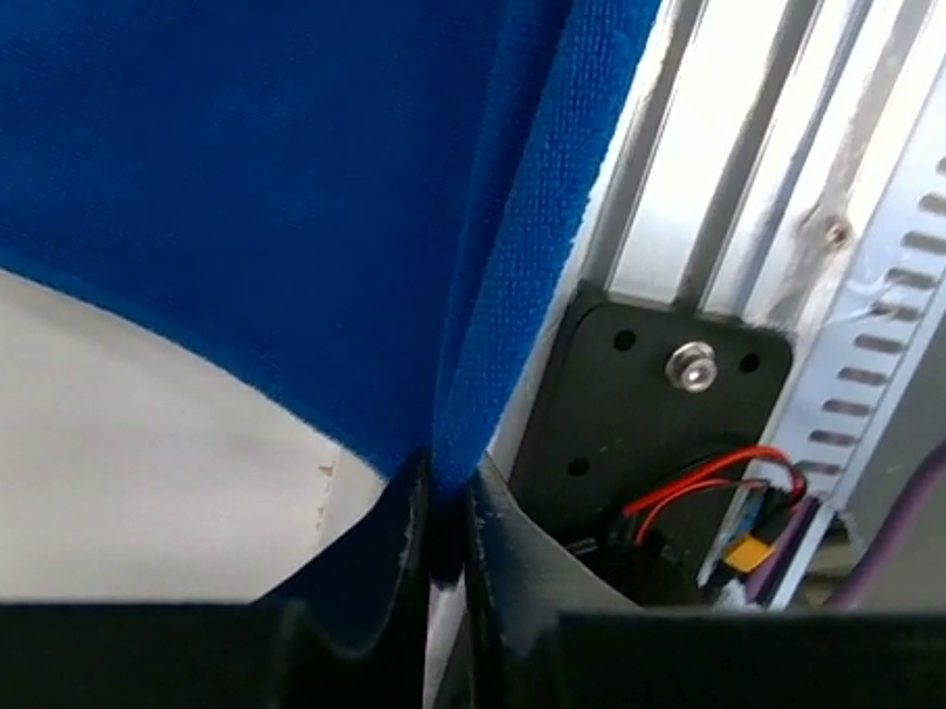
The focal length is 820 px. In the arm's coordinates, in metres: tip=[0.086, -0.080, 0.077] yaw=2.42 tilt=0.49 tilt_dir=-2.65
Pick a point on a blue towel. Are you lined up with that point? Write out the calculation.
Blue towel: at (201, 113)
Where the gripper would land: (404, 344)
Error right in the picture ≈ -0.043 m
Error up in the picture ≈ 0.054 m
Picture right, in the arm's axes = (cos(yaw), sin(yaw)) = (cos(2.42), sin(2.42)) = (-0.751, 0.661)
Picture up, in the arm's axes = (-sin(yaw), cos(yaw)) = (-0.661, -0.751)
Move = error right · picture right + error up · picture up = -0.043 · (-0.751, 0.661) + 0.054 · (-0.661, -0.751) = (-0.003, -0.069) m
Goal = tip + move = (0.086, -0.080) + (-0.003, -0.069) = (0.083, -0.149) m
Distance to move = √((-0.003)² + (-0.069)²) = 0.069 m
Lined up (within 0.02 m)? 0.069 ≥ 0.02, so no
